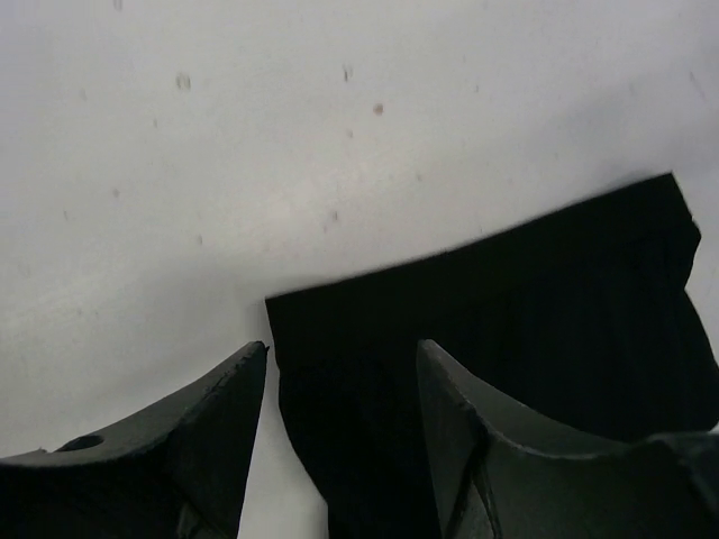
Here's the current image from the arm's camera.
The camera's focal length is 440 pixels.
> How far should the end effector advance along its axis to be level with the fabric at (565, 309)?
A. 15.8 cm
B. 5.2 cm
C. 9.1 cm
C. 9.1 cm
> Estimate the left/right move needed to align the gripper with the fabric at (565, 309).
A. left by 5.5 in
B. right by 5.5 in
B. right by 5.5 in
